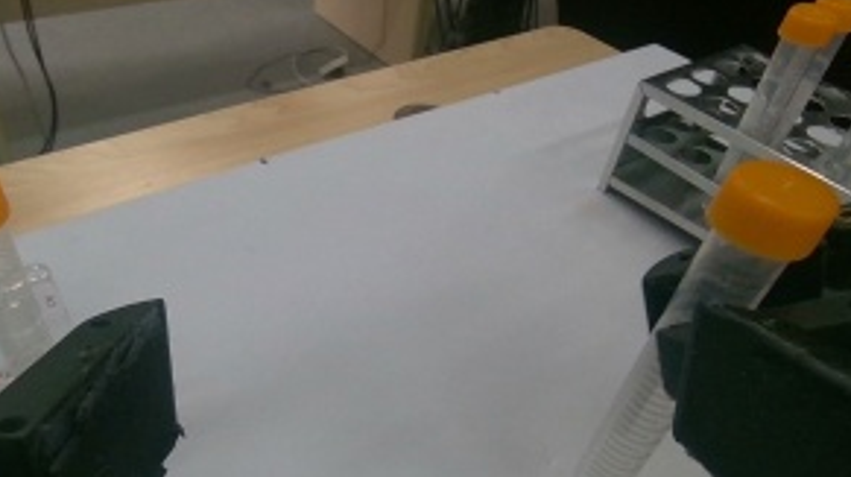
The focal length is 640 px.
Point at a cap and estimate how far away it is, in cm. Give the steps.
Position in the image: (776, 206)
Edge pixels: (724, 185), (823, 235)
Size in the image = √((823 − 724)² + (235 − 185)²) = 111 px
Physical size ≈ 2.1 cm
Distance from the camera = focal length × physical size ÷ size in the image = 640 × 2.1 ÷ 111 = 12.1 cm
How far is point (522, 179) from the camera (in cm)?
40.3
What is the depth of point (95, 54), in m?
1.92
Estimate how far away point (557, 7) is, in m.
1.43
